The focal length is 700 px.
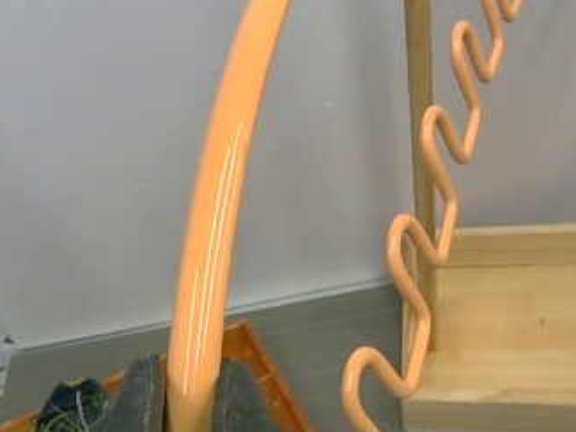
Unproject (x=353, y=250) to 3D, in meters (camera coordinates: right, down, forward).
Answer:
(0.074, 0.042, 0.824)

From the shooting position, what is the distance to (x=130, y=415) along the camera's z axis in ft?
0.334

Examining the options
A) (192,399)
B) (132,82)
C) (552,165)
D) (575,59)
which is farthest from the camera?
(552,165)

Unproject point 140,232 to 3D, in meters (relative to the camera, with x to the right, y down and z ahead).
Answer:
(-0.166, 0.019, 0.772)

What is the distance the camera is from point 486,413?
0.637 meters

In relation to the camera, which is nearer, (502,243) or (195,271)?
(195,271)

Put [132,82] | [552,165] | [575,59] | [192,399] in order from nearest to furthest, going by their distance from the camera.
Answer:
[192,399] < [132,82] < [575,59] < [552,165]

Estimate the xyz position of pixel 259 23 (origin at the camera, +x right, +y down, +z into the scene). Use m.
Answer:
(-0.007, -0.041, 0.153)

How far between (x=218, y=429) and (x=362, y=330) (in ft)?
2.278

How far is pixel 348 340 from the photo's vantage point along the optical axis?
2.525ft

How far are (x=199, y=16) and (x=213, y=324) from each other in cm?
55.5

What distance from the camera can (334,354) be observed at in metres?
0.757

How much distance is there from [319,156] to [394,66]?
0.114 m

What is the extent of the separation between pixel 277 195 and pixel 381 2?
0.219m

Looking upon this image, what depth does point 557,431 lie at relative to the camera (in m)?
0.638

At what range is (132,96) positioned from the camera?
0.674 m

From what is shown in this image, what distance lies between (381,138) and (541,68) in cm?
16.1

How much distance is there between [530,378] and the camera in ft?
2.268

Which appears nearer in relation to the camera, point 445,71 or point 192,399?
point 192,399

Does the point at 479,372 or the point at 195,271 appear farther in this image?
the point at 479,372

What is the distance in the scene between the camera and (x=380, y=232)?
813 millimetres

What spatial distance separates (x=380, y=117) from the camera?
728mm

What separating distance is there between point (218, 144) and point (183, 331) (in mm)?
39
